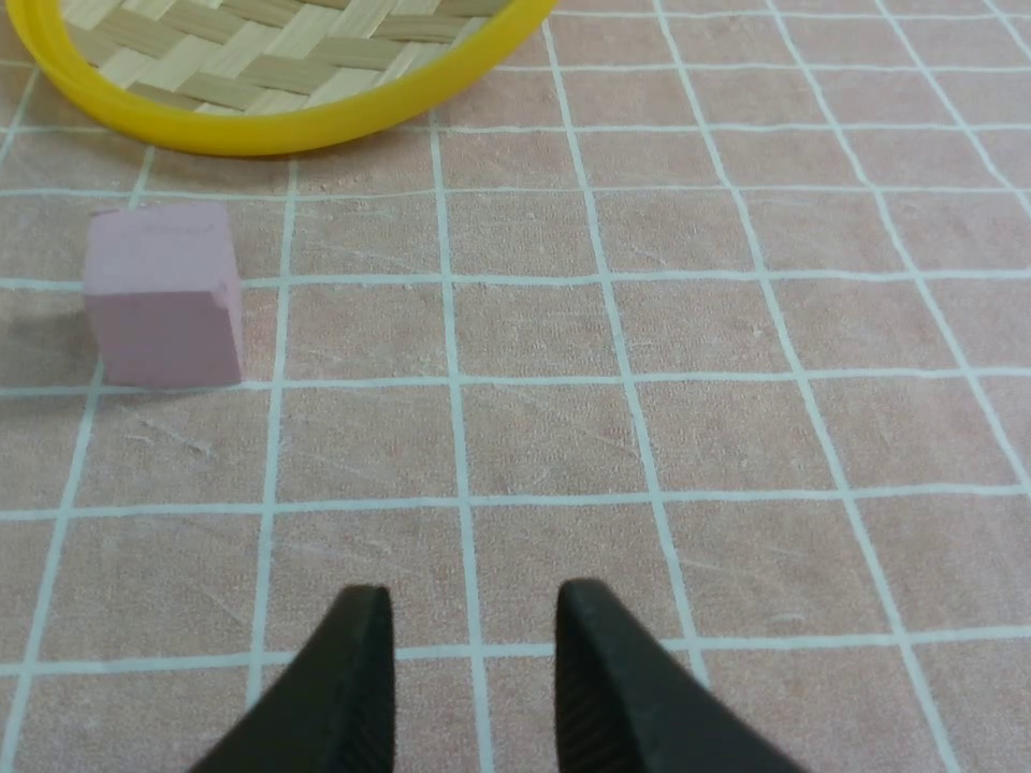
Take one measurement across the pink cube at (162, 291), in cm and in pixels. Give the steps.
Physical size ≈ 4.8 cm
Edge pixels: (158, 206), (167, 387)
Apparent size = √((167 − 158)² + (387 − 206)²) = 181 px
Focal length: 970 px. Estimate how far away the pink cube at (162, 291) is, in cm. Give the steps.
Depth = focal length × physical size ÷ apparent size = 970 × 4.8 ÷ 181 = 25.7 cm
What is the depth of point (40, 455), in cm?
24.6
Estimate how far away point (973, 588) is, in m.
0.228
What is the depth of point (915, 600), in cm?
22.6
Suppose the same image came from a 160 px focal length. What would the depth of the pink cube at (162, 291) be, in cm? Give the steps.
Depth = focal length × physical size ÷ apparent size = 160 × 4.8 ÷ 181 = 4.2 cm
